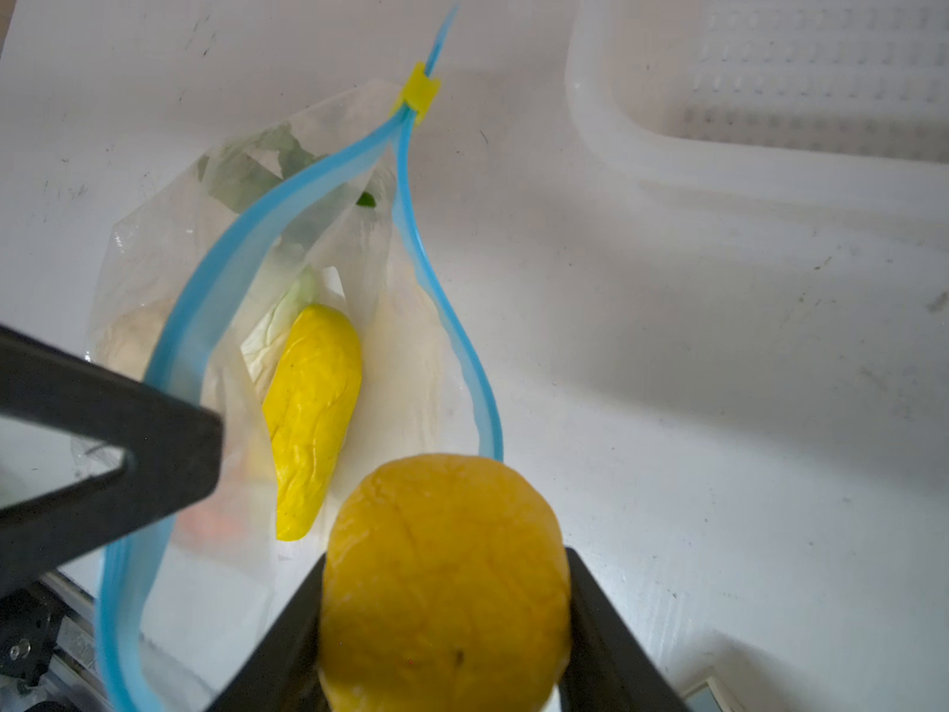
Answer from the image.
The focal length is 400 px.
Am I, at my fingertips, closer than 1.8 inches to the round orange-yellow fruit seen at (444, 586)? Return JSON. Answer: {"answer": true}
